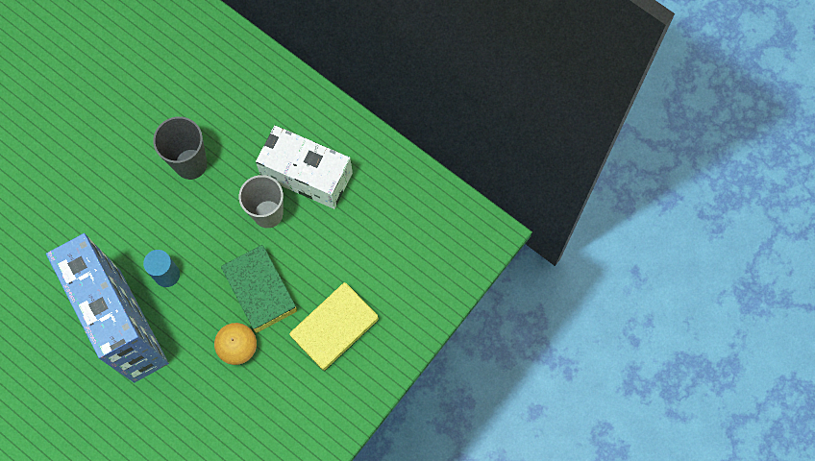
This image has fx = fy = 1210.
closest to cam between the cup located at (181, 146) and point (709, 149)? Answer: cup located at (181, 146)
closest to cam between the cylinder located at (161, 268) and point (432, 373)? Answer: cylinder located at (161, 268)
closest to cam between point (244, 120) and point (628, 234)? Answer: point (244, 120)
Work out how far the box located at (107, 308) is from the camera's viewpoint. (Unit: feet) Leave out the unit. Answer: 5.3
